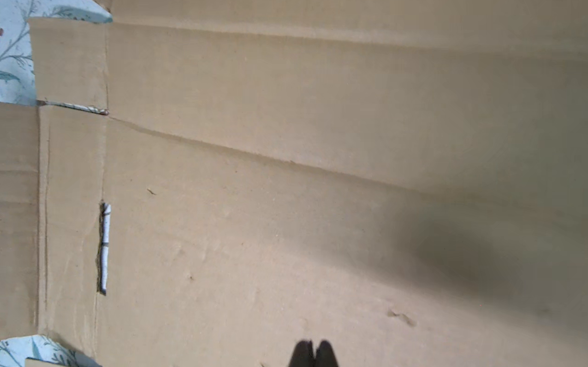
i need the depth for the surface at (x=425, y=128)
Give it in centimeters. Around 12.2 centimeters.
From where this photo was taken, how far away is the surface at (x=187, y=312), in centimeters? Depth: 18.5 centimeters.
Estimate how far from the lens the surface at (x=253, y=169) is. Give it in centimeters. I'd estimate 15.6 centimeters.
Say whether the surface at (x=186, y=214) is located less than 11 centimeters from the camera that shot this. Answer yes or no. no
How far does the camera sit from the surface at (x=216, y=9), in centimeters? Somewhere near 15.5 centimeters.
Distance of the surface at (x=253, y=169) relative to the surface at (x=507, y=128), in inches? Around 4.3 inches.
